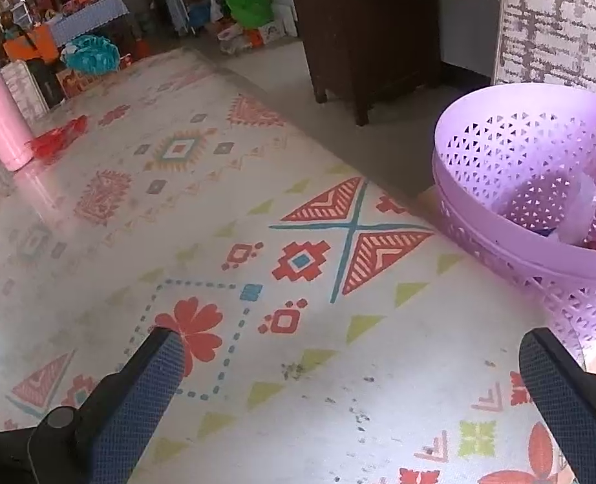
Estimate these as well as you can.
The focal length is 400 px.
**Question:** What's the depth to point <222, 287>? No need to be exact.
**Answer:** About 243 mm

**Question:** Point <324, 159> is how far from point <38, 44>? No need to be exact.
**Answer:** About 2851 mm

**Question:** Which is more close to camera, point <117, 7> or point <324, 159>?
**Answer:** Point <324, 159>

